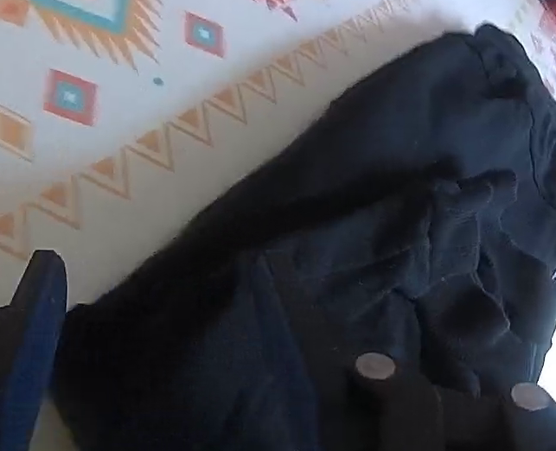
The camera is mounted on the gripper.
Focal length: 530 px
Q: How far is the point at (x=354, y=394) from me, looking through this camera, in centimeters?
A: 8.3 cm.
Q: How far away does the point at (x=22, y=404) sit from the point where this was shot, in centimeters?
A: 7.5 cm.
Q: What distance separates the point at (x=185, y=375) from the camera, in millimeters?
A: 149 mm.
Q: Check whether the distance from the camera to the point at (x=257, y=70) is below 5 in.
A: No.
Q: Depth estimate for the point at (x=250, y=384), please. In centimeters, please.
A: 15.7 cm.
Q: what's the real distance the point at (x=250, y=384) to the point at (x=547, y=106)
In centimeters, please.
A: 27.2 cm.
